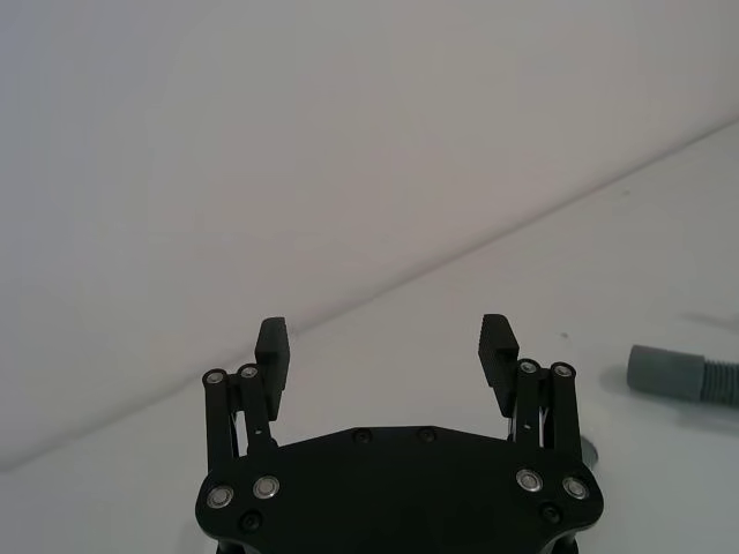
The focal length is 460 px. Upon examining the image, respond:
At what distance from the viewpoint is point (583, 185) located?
1.862 feet

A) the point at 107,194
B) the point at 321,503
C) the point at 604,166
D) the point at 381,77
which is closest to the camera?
the point at 321,503

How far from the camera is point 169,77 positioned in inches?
11.95

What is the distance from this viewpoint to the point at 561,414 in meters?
0.13

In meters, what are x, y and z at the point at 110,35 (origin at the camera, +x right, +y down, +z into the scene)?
(-0.160, -0.151, 0.279)

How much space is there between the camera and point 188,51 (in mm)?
304

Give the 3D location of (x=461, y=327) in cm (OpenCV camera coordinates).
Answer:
(7.8, 4.1, 38.4)

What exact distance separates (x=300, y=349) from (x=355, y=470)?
1.001 feet

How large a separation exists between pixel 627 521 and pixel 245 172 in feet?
1.09

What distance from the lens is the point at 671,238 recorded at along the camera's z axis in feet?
1.41

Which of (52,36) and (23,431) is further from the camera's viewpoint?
(23,431)

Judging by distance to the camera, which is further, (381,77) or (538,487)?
(381,77)

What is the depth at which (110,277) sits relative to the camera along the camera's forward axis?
0.33 meters

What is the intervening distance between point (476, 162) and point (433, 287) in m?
0.14

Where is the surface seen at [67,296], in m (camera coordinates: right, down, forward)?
(-0.215, 0.012, 0.322)

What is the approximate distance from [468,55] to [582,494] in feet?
1.35

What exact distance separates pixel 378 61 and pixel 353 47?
0.03 metres

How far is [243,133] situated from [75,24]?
11.7 cm

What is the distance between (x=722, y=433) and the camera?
25.6 centimetres

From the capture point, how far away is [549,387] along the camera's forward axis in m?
0.14

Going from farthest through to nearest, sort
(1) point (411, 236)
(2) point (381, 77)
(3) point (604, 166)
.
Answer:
(3) point (604, 166)
(1) point (411, 236)
(2) point (381, 77)

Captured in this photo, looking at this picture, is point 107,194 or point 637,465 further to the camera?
point 107,194

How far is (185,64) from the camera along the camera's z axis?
0.30 metres
